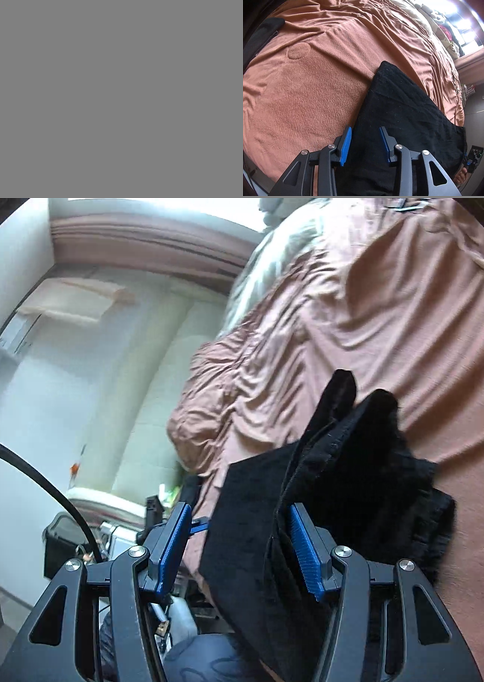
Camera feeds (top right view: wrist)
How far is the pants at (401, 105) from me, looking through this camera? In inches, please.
7.0in from the camera.
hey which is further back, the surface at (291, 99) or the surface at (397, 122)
The surface at (397, 122) is more distant.
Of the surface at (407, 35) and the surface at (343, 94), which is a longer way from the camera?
the surface at (407, 35)
